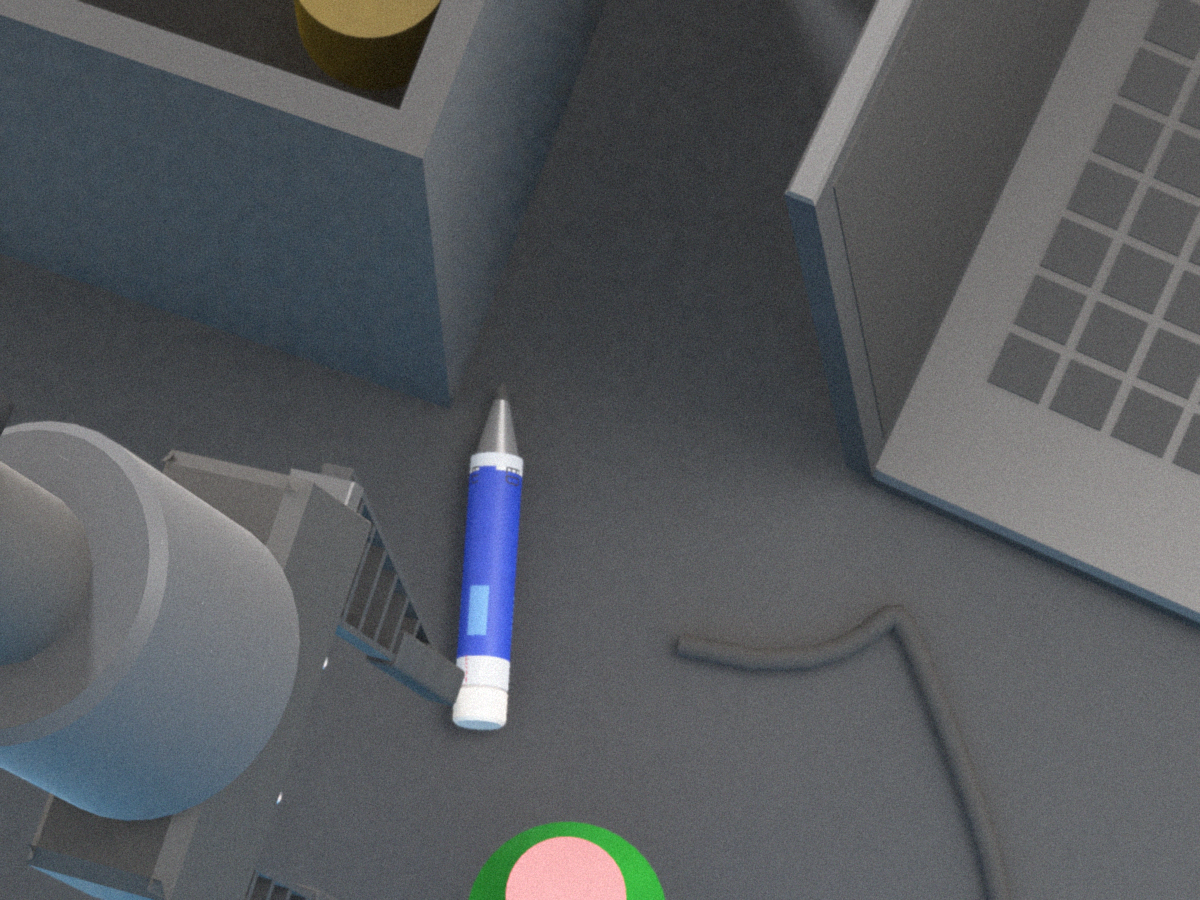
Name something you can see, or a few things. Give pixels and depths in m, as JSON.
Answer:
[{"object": "marker", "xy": [489, 572], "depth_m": 1.262}]

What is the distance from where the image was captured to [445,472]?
1285 millimetres

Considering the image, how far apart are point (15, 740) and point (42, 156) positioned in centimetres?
26.0

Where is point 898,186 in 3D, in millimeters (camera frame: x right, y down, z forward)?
(77, -68, 1156)

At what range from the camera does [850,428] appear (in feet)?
4.064

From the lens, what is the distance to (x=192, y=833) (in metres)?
1.030

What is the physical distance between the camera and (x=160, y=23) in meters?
1.318

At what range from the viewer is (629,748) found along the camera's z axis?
4.147 feet

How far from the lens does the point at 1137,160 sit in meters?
1.296

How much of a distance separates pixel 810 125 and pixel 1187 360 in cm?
13.0

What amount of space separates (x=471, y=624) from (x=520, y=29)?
0.602 ft

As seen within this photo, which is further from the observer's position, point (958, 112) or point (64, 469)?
point (958, 112)

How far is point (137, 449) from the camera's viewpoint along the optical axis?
4.222 feet

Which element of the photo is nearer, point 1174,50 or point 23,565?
point 23,565

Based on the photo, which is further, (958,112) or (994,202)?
(994,202)

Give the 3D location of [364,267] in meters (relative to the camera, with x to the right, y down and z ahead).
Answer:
(-0.062, -0.048, 1.184)

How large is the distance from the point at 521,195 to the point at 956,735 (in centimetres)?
19.6

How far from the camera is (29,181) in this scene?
121.9 centimetres
